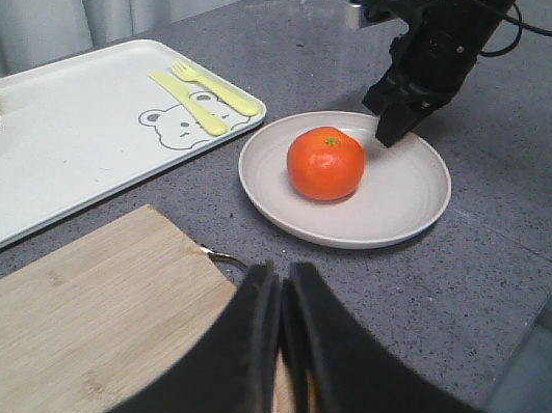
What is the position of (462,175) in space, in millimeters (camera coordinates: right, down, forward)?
(190, -31, 519)

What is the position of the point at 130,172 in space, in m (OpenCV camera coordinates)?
(-0.141, -0.033, 0.497)

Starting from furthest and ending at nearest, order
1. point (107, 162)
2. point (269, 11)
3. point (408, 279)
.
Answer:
point (269, 11), point (107, 162), point (408, 279)

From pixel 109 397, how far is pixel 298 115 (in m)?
0.33

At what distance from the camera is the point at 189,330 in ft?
1.16

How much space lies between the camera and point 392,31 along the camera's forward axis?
2.595 feet

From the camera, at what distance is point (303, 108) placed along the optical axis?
608 mm

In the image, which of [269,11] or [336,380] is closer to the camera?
[336,380]

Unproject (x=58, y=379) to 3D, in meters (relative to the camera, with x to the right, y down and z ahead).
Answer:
(-0.134, 0.106, 0.325)

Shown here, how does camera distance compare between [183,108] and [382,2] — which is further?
[183,108]

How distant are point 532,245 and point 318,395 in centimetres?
43.2

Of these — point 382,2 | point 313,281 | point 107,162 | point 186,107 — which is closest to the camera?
point 313,281

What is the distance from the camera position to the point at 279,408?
0.29m

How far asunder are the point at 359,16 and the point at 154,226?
0.26 metres

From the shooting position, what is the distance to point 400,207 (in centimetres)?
47.5

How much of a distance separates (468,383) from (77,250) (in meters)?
0.30

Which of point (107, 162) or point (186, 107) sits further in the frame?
point (186, 107)

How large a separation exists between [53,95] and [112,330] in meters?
0.36

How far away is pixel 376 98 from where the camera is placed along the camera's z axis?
1.452ft

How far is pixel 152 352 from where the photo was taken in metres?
0.34

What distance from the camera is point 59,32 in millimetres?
674

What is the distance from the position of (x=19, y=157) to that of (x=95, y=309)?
0.751ft

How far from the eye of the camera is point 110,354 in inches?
13.33
